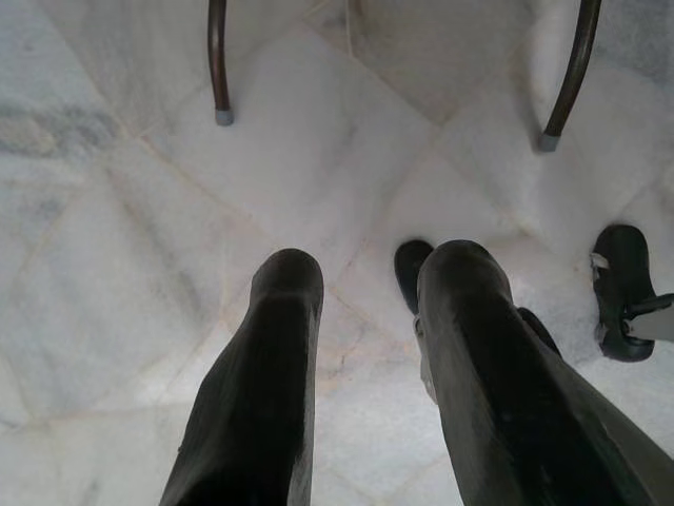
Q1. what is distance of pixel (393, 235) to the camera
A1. 61.9 centimeters.

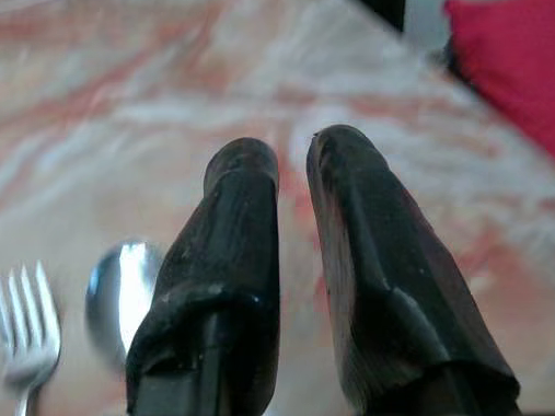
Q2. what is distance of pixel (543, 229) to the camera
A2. 21.6 centimeters.

